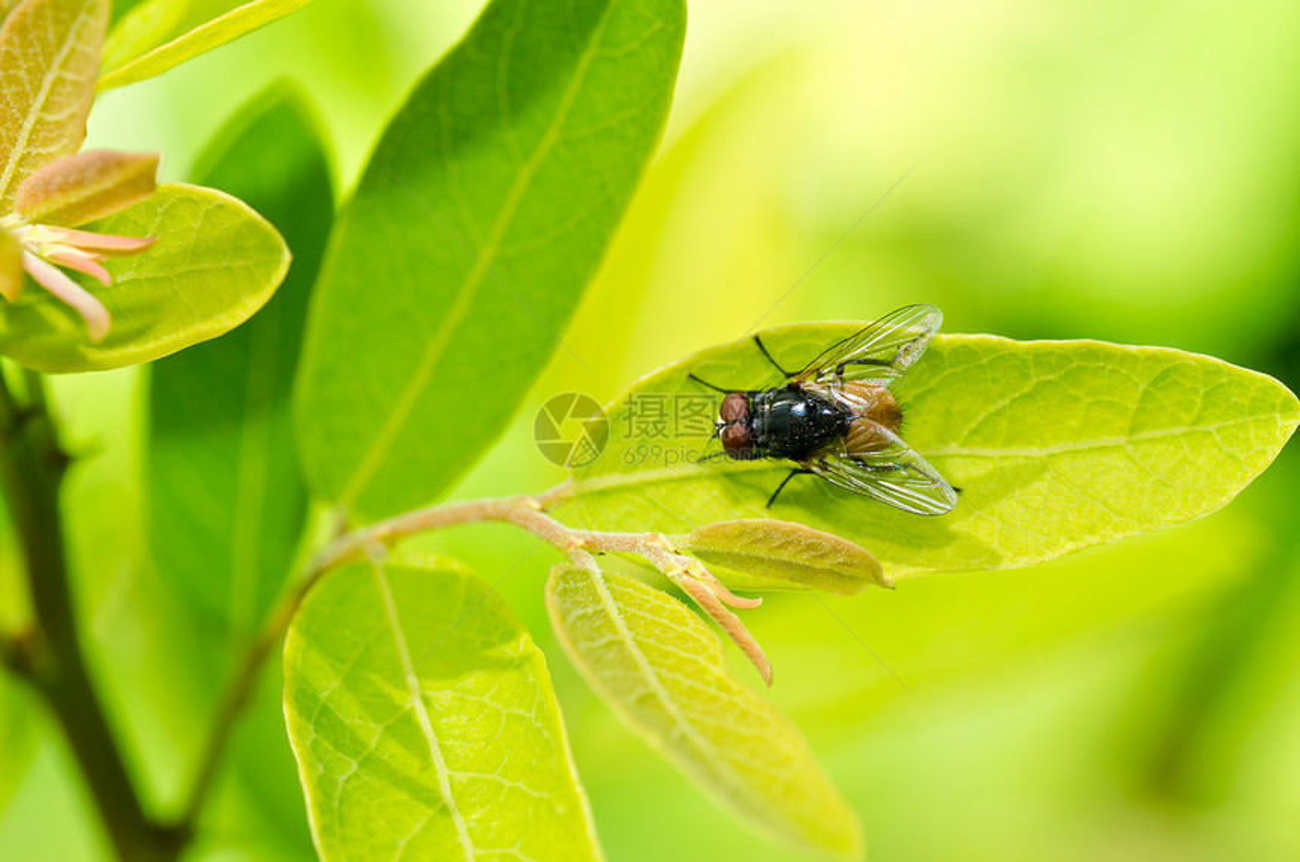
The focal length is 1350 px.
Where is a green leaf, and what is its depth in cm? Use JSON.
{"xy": [239, 390], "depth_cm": 5.9}
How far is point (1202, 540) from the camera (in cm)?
6.8
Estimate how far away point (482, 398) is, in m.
0.052
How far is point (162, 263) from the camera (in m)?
0.040
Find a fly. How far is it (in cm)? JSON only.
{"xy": [842, 415], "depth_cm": 6.0}
